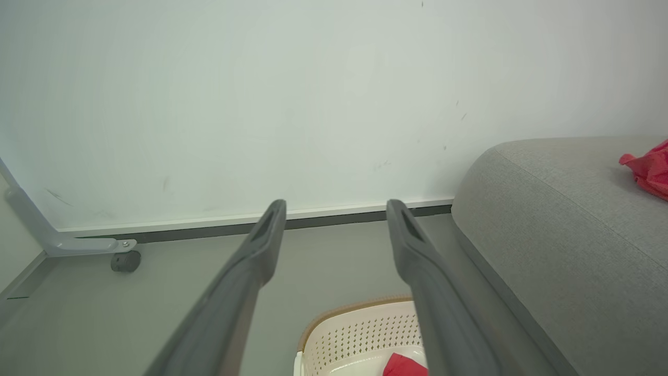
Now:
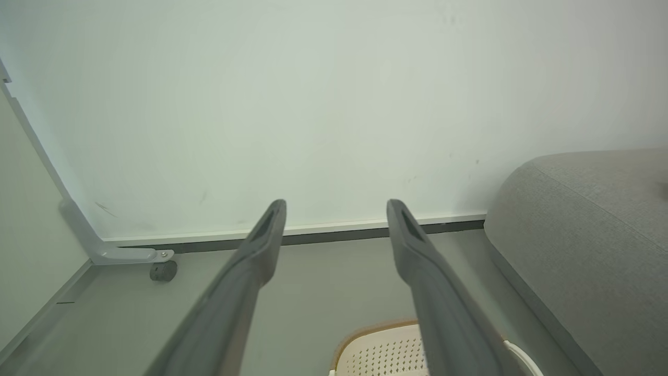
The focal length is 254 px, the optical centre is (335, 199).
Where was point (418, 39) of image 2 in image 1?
[388, 21]
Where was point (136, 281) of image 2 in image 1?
[97, 273]
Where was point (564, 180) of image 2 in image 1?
[524, 164]
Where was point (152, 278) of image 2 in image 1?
[113, 268]
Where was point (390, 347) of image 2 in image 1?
[359, 327]
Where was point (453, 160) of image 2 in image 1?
[423, 146]
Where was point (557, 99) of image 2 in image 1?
[521, 87]
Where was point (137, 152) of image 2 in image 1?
[90, 135]
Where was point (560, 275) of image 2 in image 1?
[518, 254]
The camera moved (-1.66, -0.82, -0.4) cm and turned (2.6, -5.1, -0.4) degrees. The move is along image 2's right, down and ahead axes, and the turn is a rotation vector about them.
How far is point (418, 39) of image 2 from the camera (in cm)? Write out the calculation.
Same point in image 1: (388, 21)
Lens distortion: small
Without the rotation = (388, 21) rotated by (-2.6, 5.1, 0.4) degrees = (411, 34)
Parallax in x = 411 - 418 = -7 px, too small to triangulate
Depth by eye: about 53.7 cm
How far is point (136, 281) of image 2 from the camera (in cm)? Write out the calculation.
Same point in image 1: (97, 273)
Lens distortion: too large to triangulate
Depth by eye: about 67.2 cm
